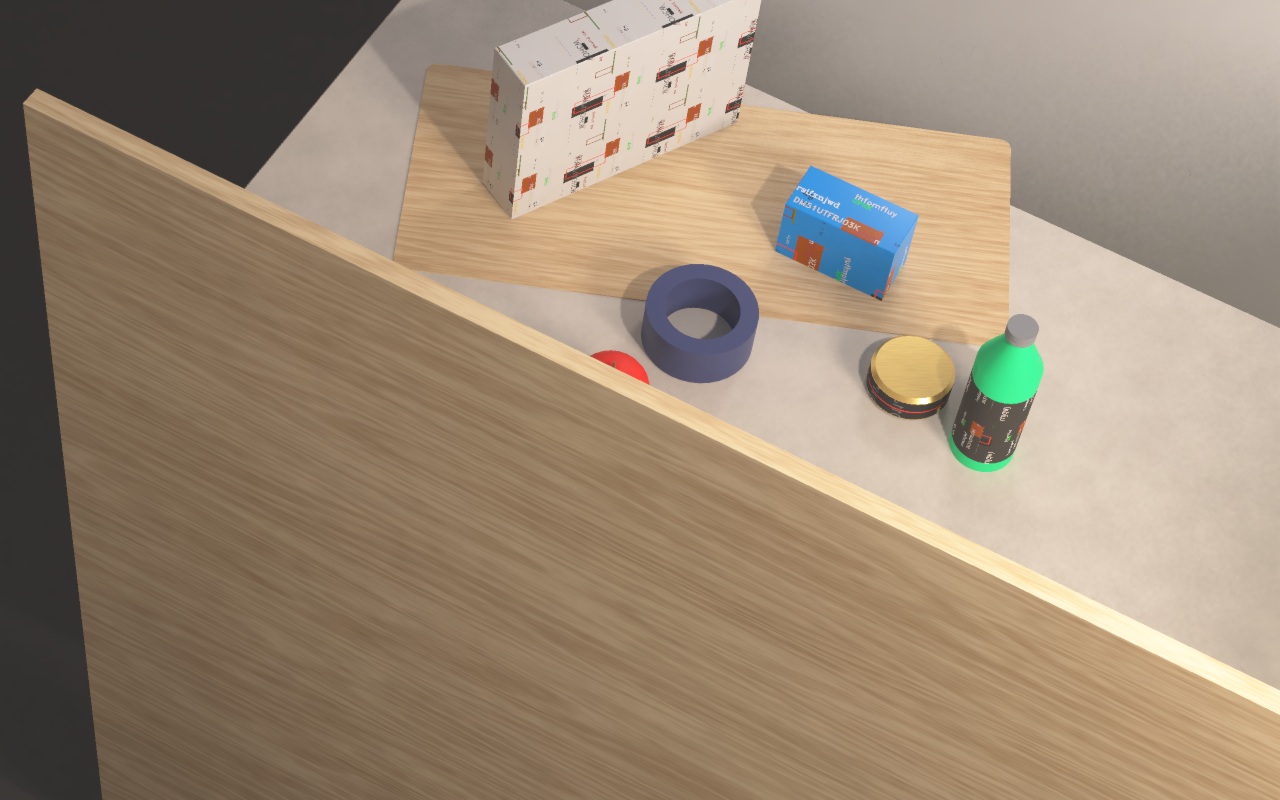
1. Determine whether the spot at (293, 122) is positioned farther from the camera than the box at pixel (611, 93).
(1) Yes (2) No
(1)
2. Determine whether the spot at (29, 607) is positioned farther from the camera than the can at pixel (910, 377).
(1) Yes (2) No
(1)
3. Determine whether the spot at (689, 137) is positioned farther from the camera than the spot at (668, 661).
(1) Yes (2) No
(1)
